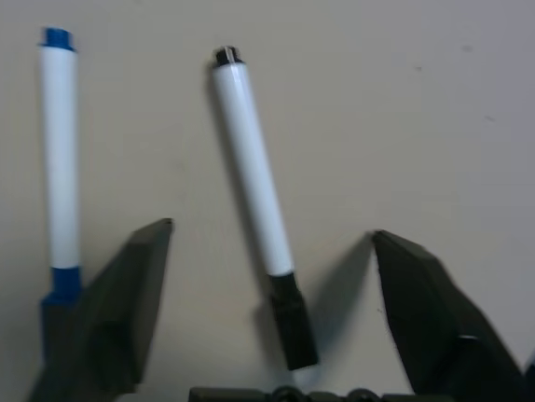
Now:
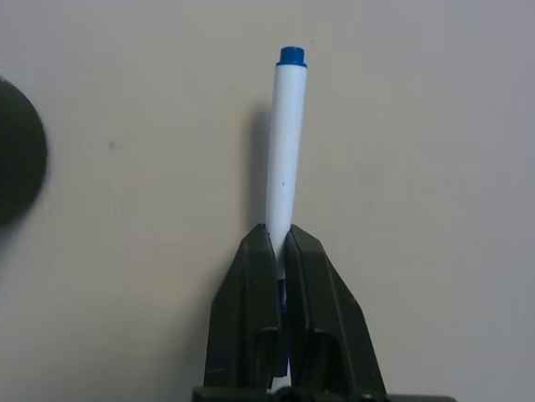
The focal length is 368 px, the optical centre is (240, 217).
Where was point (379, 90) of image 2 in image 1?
[190, 75]
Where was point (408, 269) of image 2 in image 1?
[198, 271]
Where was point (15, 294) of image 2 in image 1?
out of view
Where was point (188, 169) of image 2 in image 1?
out of view
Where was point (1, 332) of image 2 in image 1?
out of view
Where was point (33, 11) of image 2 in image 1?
out of view
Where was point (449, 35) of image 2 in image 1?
[277, 25]
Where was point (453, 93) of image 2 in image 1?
[271, 94]
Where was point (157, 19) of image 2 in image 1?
out of view
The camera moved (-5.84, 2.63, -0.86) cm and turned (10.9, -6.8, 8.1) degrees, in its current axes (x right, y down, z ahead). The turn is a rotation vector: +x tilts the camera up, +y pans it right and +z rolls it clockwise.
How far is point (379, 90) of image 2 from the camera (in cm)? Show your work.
Same point in image 1: (190, 75)
Lens distortion: small
With the camera's turn undone = (190, 75) rotated by (-10.9, 6.8, -8.1) degrees = (222, 157)
Parallax in x = 222 - 379 = -157 px
Pixels from centre = 222 - 240 = -18 px
Depth = (focal length * move right - pixels from centre * move ahead) / parallax = (368 * (-5.84) - (-18) * (-0.86)) / (-157) = (-2149.12 - 15.48) / (-157) = -2164.6 / (-157) = 13.8 cm
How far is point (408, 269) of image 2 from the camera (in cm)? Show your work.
Same point in image 1: (198, 271)
Lens distortion: small
With the camera's turn undone = (198, 271) rotated by (-10.9, 6.8, -8.1) degrees = (254, 347)
Parallax in x = 254 - 408 = -154 px
Pixels from centre = 254 - 240 = 14 px
Depth = (focal length * move right - pixels from centre * move ahead) / parallax = (368 * (-5.84) - 14 * (-0.86)) / (-154) = (-2149.12 - (-12.04)) / (-154) = -2137.08 / (-154) = 13.9 cm
